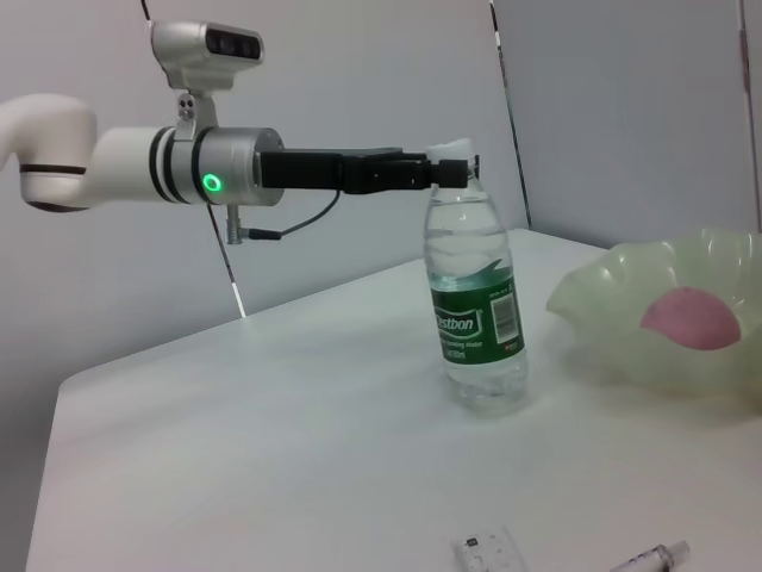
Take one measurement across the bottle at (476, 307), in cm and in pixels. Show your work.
Actual size ~ 19.3 cm
Opposite edges: (448, 144), (495, 413)
Size in the image = sqrt((495 - 448)**2 + (413 - 144)**2) = 273 px
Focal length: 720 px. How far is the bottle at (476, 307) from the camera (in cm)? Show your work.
Depth = focal length * actual size / size in the image = 720 * 19.3 / 273 = 50.9 cm
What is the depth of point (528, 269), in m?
0.801
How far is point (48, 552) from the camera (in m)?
0.482
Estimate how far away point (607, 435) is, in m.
0.456
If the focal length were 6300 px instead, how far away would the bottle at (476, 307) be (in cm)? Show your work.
Depth = focal length * actual size / size in the image = 6300 * 19.3 / 273 = 445.4 cm
